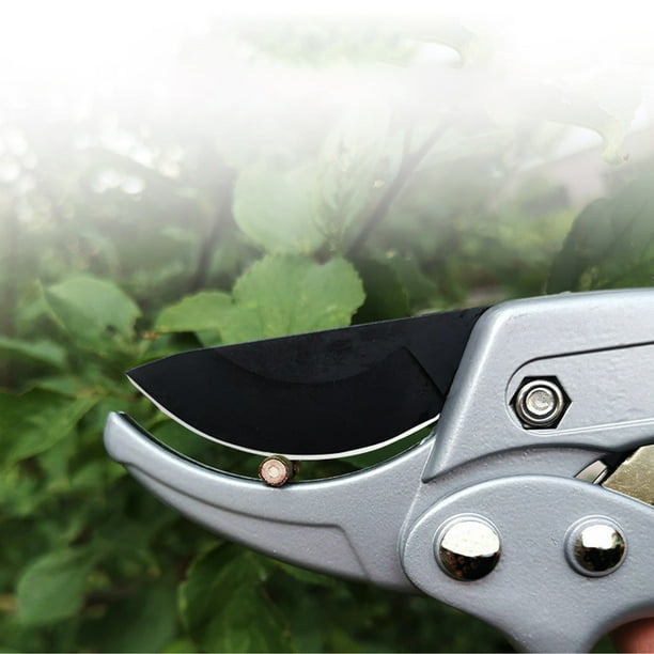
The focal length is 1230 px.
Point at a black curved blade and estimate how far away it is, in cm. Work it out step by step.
Position in the image: (313, 385)
Opposite edges: (156, 404), (457, 366)
Span in pixels = √((457 - 156)² + (404 - 366)²) = 303 px
Actual span ≈ 4.4 cm
Depth = focal length × actual span / span in pixels = 1230 × 4.4 / 303 = 17.9 cm
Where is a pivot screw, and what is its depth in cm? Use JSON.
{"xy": [468, 548], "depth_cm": 17.5}
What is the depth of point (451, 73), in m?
0.197
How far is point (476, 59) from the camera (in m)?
0.190
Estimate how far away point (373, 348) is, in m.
0.177
